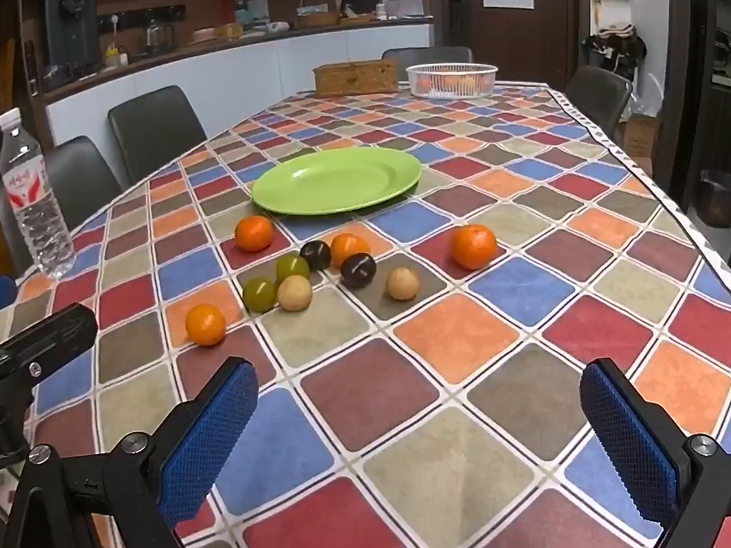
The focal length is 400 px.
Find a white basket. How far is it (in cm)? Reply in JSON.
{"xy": [453, 80], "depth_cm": 97.9}
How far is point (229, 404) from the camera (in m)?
0.09
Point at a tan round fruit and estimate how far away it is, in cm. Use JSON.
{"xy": [293, 291], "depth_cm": 29.2}
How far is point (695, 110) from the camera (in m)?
1.61
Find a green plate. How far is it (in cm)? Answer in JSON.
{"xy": [333, 181], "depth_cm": 52.1}
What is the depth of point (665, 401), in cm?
20.3
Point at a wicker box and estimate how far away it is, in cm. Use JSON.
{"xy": [350, 77], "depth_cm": 112.2}
